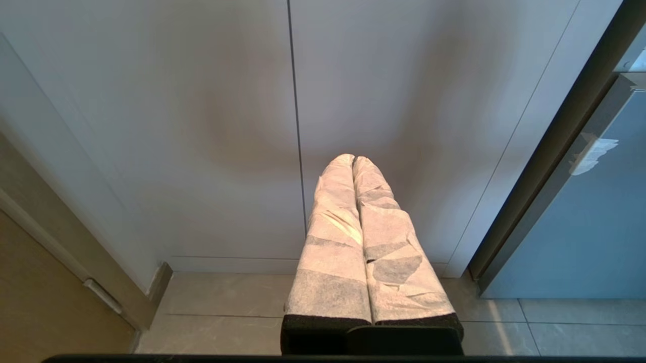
Prompt: the depth at pixel (214, 210) (cm)? Just the number.
Response: 90.9

Prompt: What's the range from the camera to pixel (572, 40) (cm)? Just the number.
Response: 56.3

Prompt: So how far away from us is pixel (155, 256) in this picture (cm)? Just the number.
Response: 106.2

Prompt: Pixel (161, 320) is how far from the camera (cm)? Just the number.
Response: 104.7

Prompt: Check: pixel (38, 338) nearer than 100 cm to camera? Reply YES or NO.
Response: YES

Prompt: From where this photo was taken, how far away is pixel (290, 77) (cm)? Just the number.
Response: 62.3

Prompt: Depth to pixel (100, 39), please. Give it in cm. Just the number.
Response: 56.9

